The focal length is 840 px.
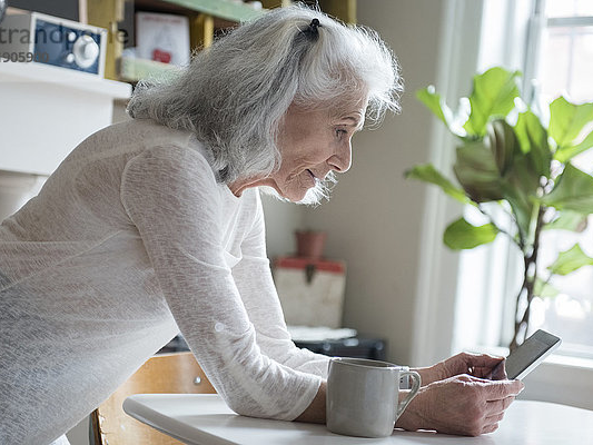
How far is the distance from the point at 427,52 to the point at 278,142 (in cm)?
183

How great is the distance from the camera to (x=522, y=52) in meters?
3.02

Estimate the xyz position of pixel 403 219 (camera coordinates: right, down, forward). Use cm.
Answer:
(38, -1, 300)

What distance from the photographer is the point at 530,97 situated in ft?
9.84

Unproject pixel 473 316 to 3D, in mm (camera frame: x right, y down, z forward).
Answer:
(628, 334, 2980)

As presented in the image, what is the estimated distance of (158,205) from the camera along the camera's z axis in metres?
1.07

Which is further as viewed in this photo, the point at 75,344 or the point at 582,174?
the point at 582,174

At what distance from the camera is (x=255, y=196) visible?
4.70 ft

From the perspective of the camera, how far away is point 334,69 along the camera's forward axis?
1253 mm

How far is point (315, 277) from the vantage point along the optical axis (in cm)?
296

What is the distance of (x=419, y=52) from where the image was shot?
300cm

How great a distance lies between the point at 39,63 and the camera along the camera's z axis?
1939 mm

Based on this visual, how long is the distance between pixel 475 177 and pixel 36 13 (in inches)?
51.5

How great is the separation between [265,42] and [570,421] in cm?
75

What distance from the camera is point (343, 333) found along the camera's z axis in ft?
9.39

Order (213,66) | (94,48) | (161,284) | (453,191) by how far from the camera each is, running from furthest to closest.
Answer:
1. (453,191)
2. (94,48)
3. (213,66)
4. (161,284)

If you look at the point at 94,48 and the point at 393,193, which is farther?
the point at 393,193

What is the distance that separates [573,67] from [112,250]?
91.8 inches

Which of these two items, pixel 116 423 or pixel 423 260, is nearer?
pixel 116 423

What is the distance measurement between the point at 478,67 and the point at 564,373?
3.51 ft

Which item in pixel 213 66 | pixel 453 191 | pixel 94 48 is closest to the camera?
pixel 213 66

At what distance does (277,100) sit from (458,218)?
1.68 metres

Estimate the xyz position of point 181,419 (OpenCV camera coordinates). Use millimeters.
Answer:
(-142, 244, 1040)
